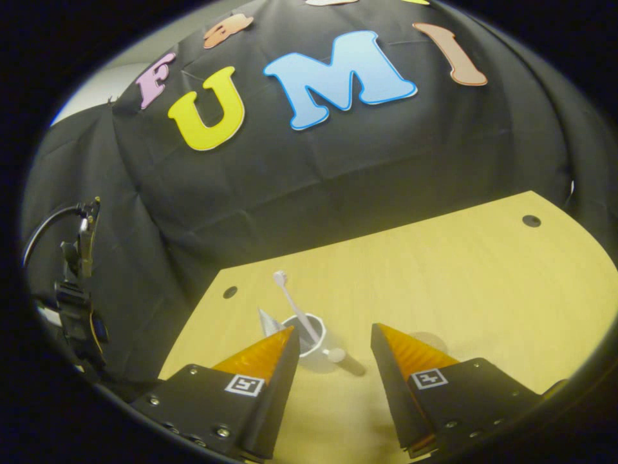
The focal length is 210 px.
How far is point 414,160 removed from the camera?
1.595ft

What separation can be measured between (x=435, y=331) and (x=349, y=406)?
17.8cm

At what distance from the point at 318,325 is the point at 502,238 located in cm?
43.5

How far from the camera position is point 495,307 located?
0.214 m

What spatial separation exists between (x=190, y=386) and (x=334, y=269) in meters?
0.460

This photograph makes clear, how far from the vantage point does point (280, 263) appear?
638 mm

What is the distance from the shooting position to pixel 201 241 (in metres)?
0.968

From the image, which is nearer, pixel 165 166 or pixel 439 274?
pixel 439 274

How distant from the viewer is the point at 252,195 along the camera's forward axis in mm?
733

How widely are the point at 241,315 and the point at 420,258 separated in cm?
44.3

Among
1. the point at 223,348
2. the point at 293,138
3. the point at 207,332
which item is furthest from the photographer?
the point at 293,138

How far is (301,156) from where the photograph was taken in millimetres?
602

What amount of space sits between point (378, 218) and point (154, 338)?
123.9 cm

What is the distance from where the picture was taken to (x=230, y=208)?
0.798 m

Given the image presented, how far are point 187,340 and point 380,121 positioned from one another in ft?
2.753

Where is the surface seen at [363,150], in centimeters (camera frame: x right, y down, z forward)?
(14.2, -25.3, 52.5)

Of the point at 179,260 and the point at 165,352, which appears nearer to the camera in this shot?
the point at 165,352

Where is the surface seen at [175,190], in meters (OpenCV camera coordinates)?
(-0.624, -0.236, 0.837)

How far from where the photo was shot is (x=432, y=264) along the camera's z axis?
37.2 centimetres

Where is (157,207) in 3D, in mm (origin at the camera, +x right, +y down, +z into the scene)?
(-835, -179, 945)

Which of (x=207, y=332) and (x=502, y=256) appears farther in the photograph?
(x=207, y=332)

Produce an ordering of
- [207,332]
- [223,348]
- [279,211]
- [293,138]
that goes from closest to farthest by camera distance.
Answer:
1. [223,348]
2. [207,332]
3. [293,138]
4. [279,211]

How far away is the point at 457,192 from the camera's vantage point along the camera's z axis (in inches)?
19.10
